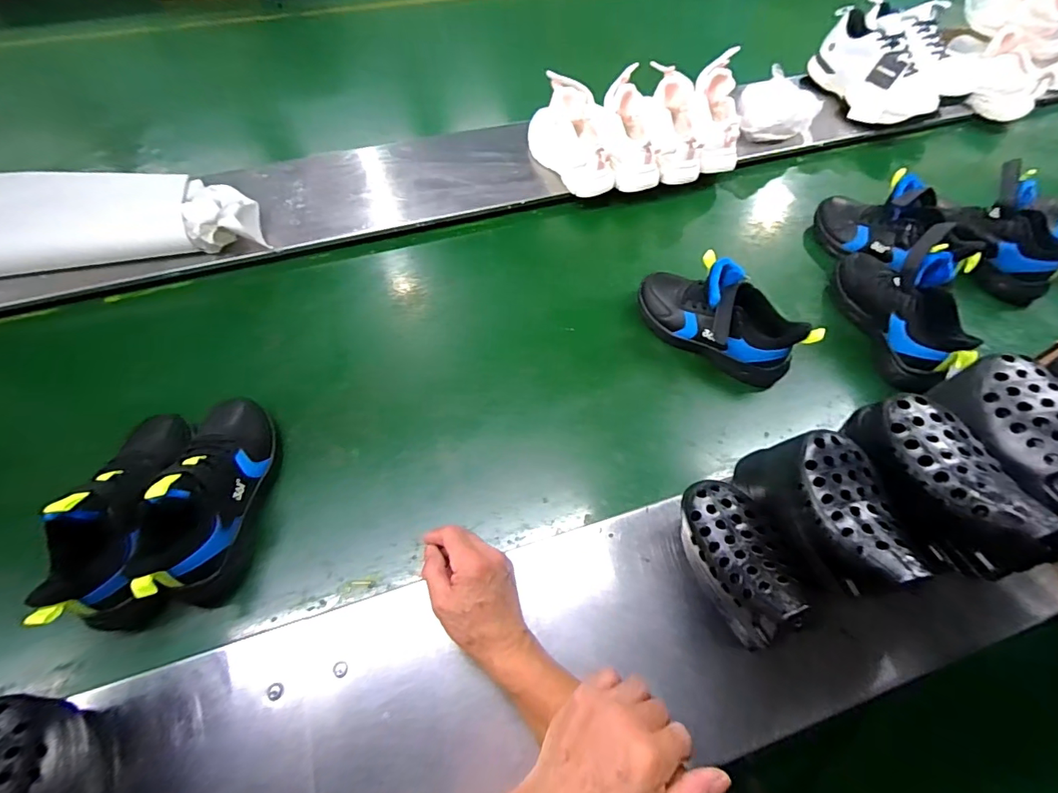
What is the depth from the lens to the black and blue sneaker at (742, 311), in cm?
63.7
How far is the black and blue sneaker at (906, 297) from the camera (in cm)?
65.6
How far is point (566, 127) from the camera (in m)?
0.752
